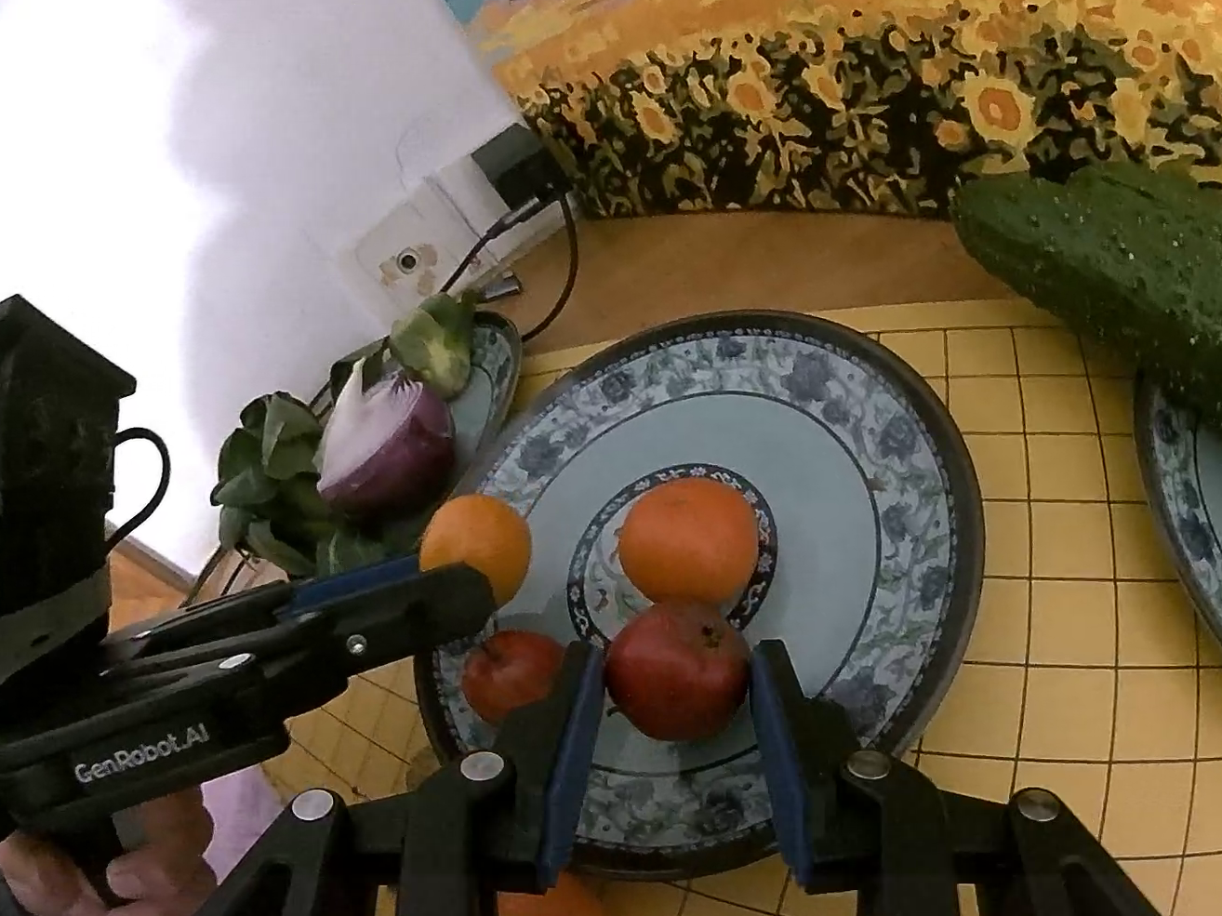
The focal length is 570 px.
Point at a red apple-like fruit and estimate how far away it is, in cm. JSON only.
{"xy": [679, 672], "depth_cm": 11.3}
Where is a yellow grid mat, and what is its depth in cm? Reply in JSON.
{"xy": [1051, 723], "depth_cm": 10.3}
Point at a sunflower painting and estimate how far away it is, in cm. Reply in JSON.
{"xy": [958, 73], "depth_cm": 14.3}
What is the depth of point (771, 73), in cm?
18.9
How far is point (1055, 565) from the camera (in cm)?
12.0
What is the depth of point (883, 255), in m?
0.211
